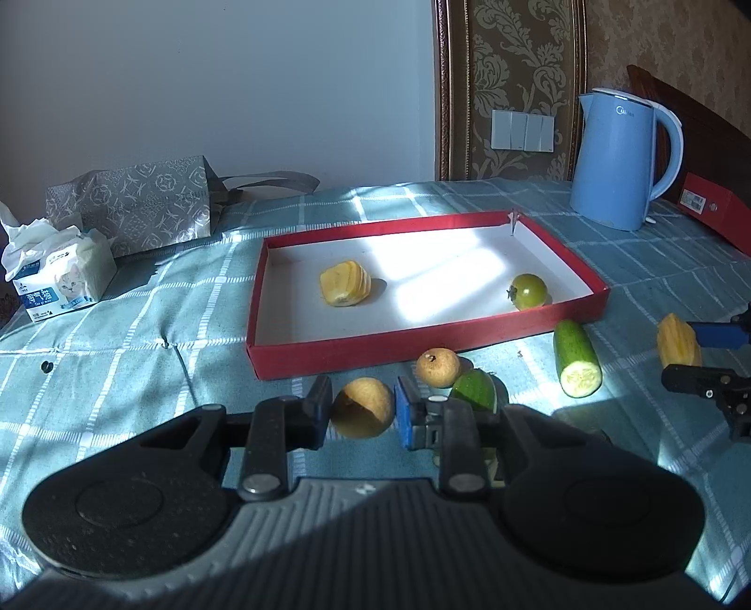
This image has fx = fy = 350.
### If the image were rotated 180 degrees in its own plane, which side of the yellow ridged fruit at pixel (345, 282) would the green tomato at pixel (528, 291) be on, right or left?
Left

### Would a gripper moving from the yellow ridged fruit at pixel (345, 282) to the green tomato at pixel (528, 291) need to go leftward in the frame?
No

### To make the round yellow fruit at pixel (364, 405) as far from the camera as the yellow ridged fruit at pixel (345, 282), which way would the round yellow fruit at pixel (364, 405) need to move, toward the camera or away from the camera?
Away from the camera

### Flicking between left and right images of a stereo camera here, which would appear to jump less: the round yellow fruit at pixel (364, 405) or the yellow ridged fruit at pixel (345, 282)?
The yellow ridged fruit

